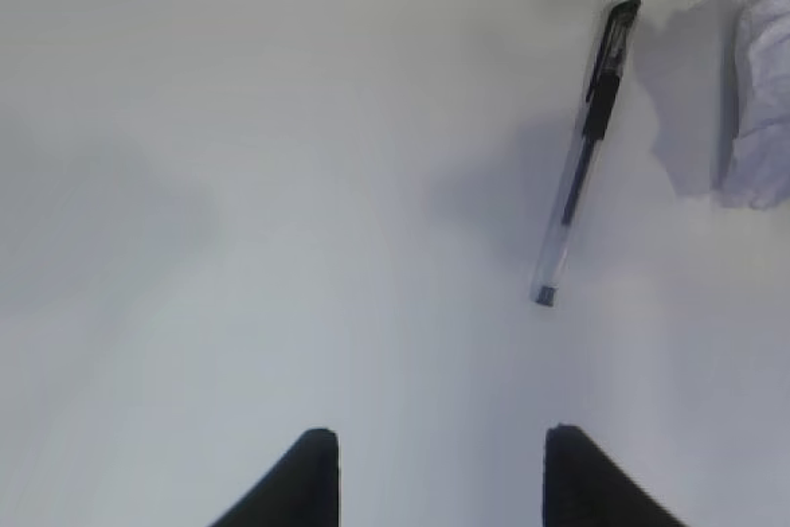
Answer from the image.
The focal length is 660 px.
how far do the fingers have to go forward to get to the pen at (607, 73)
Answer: Roughly 22.7 cm
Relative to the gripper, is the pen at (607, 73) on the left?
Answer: No
